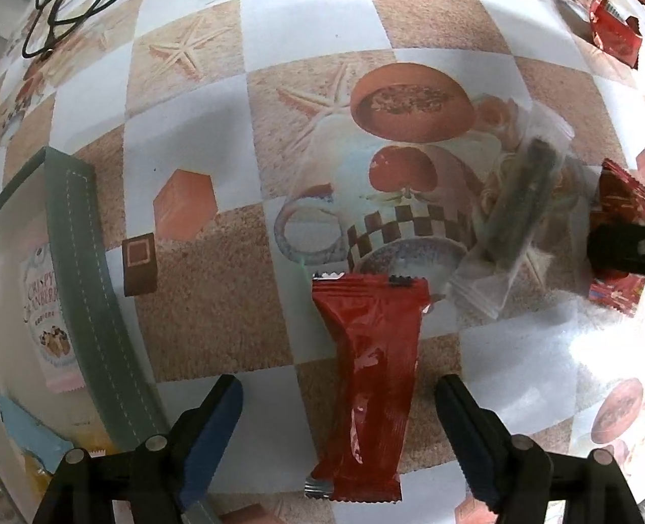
lens-to-grey-rimmed tray at pixel (88,277) distance - 10.4 centimetres
depth at the spot at pixel (566,126) - 10.9 centimetres
far object the long red snack bar at pixel (371,383) vs the checkered tablecloth at pixel (185,277) - the checkered tablecloth
the long red snack bar at pixel (371,383) to the checkered tablecloth at pixel (185,277) dist - 8.2 centimetres
the spot at pixel (360,335) or the spot at pixel (134,251) in front - the spot at pixel (360,335)
closer to viewer the spot at pixel (151,146) vs the spot at pixel (342,384) - the spot at pixel (342,384)
the spot at pixel (129,308) depth - 11.9 centimetres
